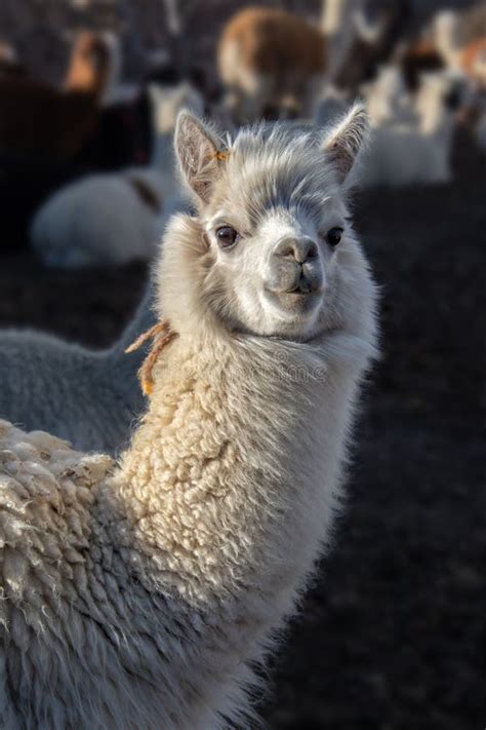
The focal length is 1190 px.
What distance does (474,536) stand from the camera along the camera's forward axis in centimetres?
589

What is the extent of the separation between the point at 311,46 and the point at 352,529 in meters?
9.17

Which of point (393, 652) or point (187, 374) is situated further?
point (393, 652)

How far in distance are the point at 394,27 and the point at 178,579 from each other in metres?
19.1

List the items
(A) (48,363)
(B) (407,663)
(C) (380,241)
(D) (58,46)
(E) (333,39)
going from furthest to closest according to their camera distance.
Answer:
(D) (58,46)
(E) (333,39)
(C) (380,241)
(B) (407,663)
(A) (48,363)

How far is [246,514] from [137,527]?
21 centimetres

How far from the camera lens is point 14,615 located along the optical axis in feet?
7.14

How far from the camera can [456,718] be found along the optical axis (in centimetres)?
478

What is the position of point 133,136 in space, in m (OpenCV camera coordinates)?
(-1.15, -2.41, 12.55)

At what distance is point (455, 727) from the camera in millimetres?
4719

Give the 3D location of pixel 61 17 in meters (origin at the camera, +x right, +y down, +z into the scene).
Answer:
(-3.05, -5.80, 19.92)

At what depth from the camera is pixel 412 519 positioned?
239 inches

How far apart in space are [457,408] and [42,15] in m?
14.5

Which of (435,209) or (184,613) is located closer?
(184,613)

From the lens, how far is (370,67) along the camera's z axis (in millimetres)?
18328

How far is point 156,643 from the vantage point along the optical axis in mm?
2227

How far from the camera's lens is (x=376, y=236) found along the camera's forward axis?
34.4 feet

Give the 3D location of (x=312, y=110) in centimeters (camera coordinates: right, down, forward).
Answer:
(77, -284, 1330)

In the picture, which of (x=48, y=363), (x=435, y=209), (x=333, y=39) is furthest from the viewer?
(x=333, y=39)

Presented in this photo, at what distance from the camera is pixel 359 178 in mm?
2568

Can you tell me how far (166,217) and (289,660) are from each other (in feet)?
7.10

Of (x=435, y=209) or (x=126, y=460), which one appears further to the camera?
(x=435, y=209)

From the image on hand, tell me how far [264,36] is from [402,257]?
197 inches
